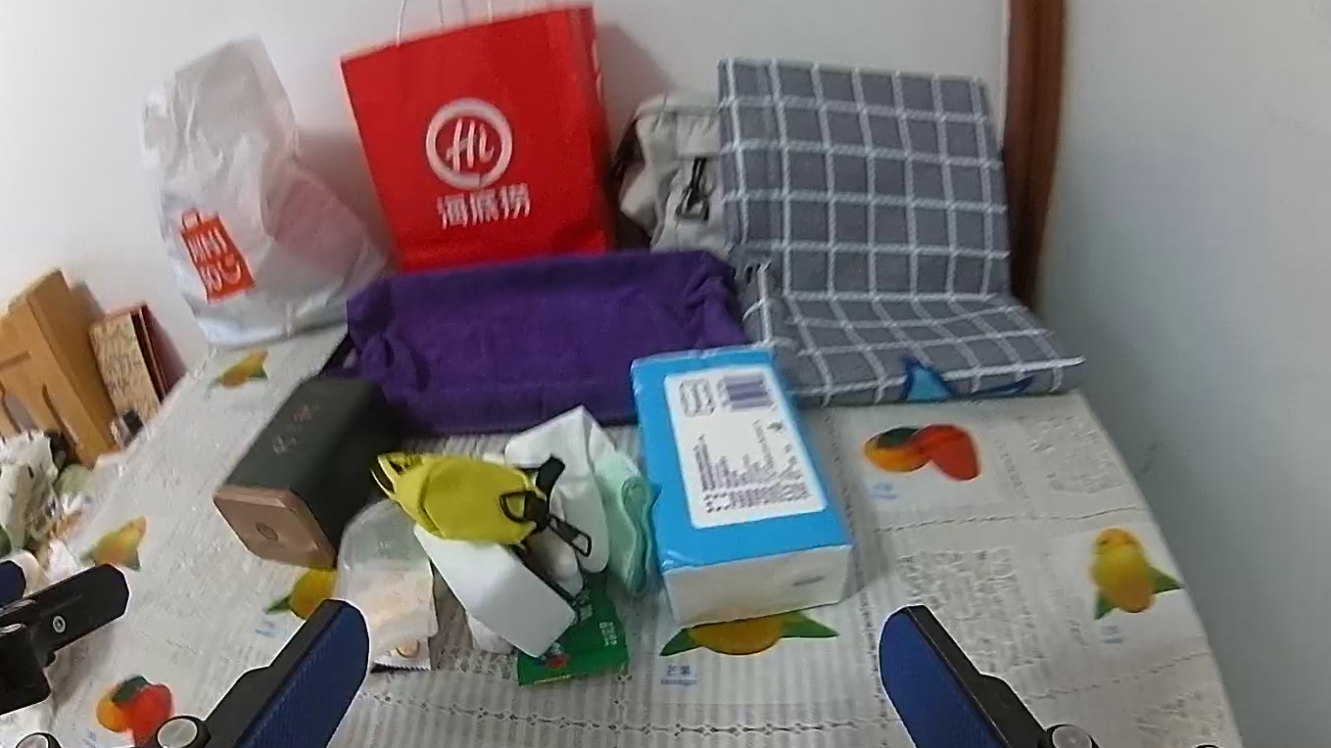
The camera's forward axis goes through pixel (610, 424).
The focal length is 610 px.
Prompt: What are the coordinates, in cm, of the green packet in a camera-centered frame with axes x right, y down, z forward?
Response: (-1.6, 10.4, 28.5)

Prompt: What are the camera-frame x, y, z coordinates of the blue tissue pack, in cm? The axes are x right, y down, z forward.
Response: (5.6, 4.6, 26.6)

